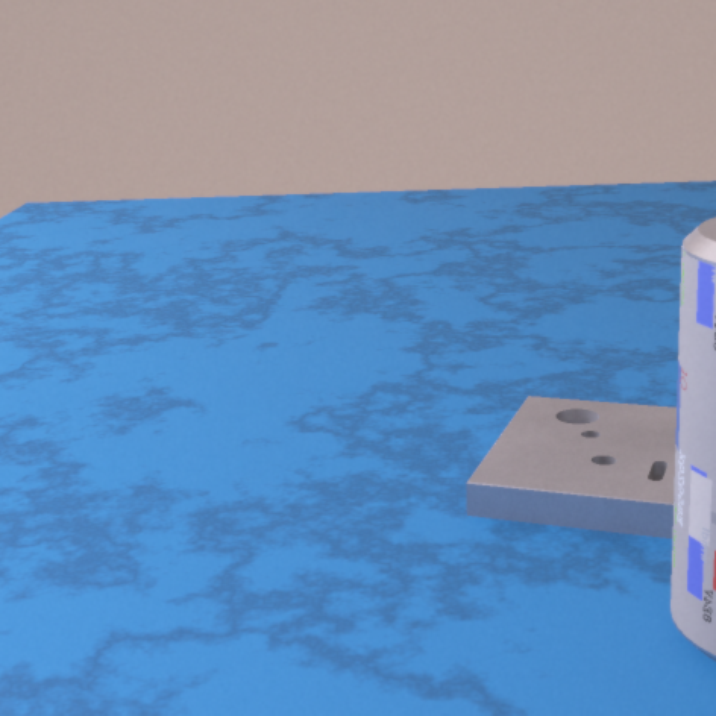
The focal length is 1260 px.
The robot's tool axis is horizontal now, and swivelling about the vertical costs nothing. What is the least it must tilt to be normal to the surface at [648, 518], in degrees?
0 degrees
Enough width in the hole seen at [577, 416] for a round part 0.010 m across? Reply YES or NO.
YES
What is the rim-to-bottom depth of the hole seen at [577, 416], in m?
0.005 m
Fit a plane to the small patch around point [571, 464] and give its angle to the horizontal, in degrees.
0 degrees
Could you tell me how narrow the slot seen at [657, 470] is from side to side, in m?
0.005 m
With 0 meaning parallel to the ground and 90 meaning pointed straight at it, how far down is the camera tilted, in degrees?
18 degrees
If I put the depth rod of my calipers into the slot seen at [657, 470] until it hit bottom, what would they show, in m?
0.006 m
